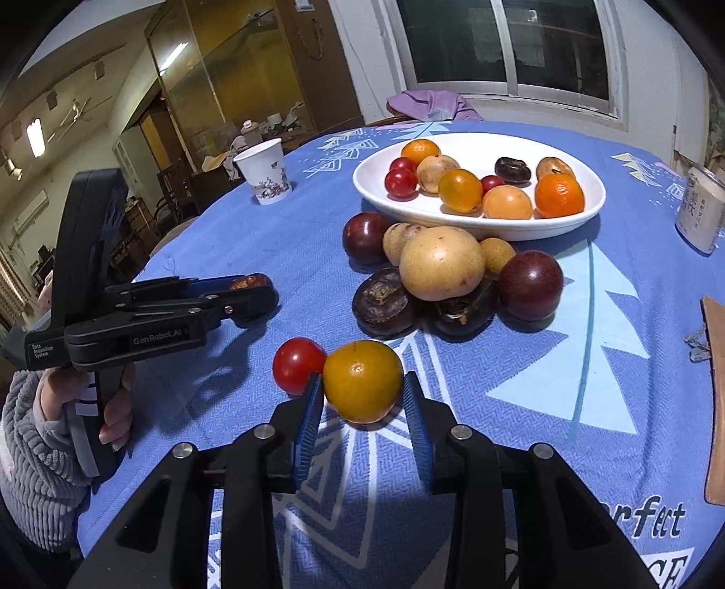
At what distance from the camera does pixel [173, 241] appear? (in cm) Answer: 36.4 centimetres
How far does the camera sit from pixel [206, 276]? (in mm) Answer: 264 millimetres
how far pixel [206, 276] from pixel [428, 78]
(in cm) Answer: 151.8 centimetres
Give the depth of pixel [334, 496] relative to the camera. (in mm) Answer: 105 millimetres
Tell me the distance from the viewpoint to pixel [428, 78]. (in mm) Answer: 1067 millimetres
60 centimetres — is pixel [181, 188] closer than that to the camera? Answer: no
